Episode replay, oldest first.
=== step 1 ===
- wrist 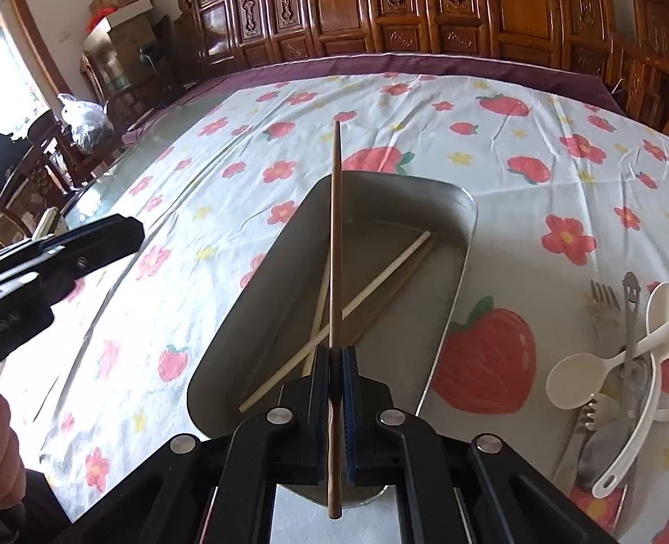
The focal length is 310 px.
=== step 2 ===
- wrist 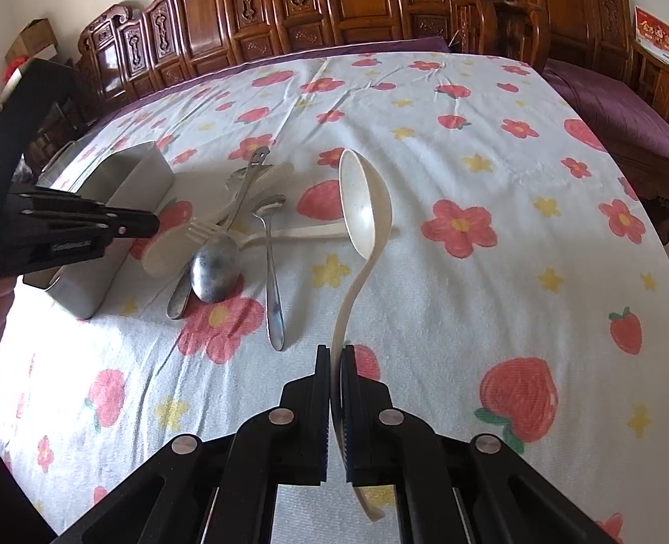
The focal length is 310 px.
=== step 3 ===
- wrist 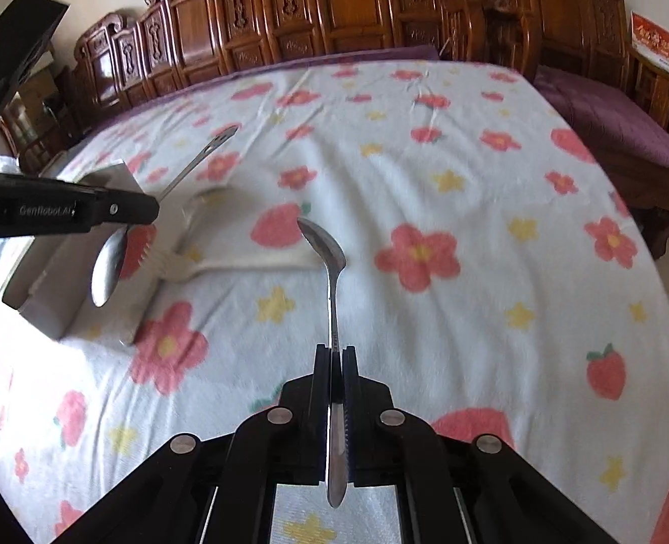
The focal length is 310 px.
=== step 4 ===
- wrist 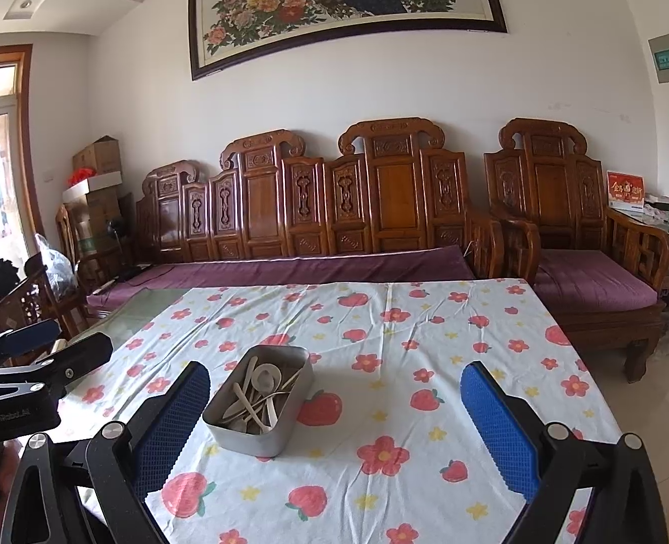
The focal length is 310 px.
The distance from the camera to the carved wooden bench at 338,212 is 151.7cm.
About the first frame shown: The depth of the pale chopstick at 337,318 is 12.7cm.
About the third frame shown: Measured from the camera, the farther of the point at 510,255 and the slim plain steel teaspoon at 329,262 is the point at 510,255.
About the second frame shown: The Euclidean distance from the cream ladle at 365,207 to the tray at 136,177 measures 25.2cm.
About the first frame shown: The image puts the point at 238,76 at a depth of 120.0cm.
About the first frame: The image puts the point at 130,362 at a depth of 24.0cm.
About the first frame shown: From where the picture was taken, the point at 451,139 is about 32.4cm away.
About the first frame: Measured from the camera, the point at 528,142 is 29.7cm away.
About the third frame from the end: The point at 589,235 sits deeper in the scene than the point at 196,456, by 12.4cm.
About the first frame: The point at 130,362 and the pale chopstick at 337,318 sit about 23.6cm from each other.
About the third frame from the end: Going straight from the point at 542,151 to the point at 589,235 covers 11.7cm.
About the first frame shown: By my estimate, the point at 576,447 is 12.4cm from the camera.
